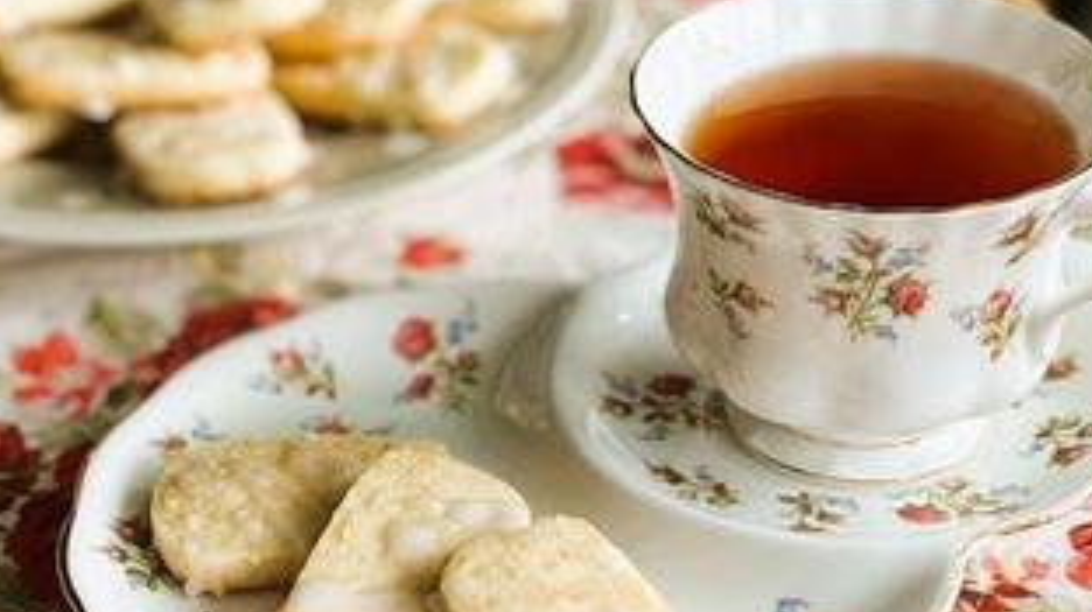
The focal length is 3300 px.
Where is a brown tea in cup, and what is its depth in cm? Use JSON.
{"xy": [883, 134], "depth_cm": 69.2}
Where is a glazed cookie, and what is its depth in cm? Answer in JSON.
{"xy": [253, 505], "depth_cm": 66.2}
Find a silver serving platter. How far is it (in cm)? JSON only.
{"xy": [82, 162], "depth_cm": 81.8}
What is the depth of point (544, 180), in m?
0.838
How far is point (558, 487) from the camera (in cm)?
68.6
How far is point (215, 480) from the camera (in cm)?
67.0
